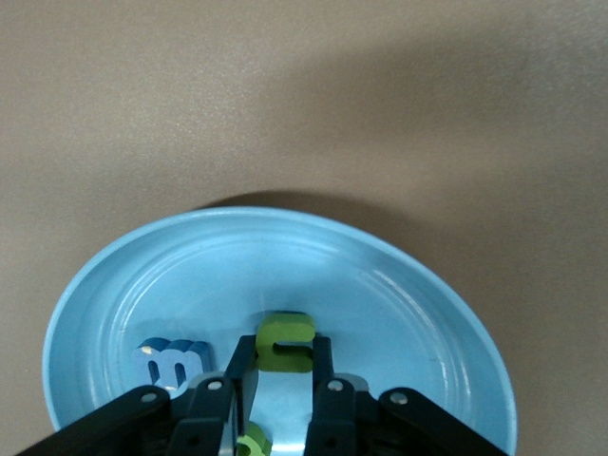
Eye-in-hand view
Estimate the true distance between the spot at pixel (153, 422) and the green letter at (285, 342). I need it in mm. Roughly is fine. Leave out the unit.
62
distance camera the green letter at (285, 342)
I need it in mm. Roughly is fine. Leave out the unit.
155
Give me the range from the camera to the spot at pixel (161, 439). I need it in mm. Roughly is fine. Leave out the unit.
106
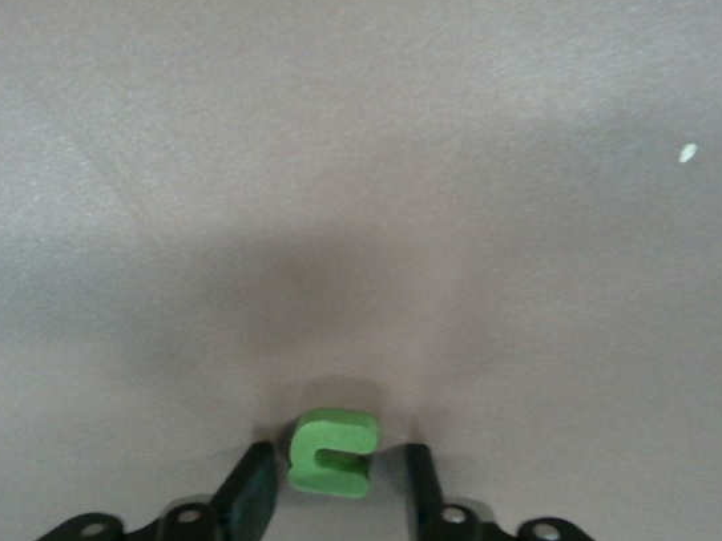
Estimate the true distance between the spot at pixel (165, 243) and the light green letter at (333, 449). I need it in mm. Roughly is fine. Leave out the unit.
75
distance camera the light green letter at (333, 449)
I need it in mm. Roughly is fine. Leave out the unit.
150
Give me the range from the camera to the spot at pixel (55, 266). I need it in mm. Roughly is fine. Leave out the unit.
142
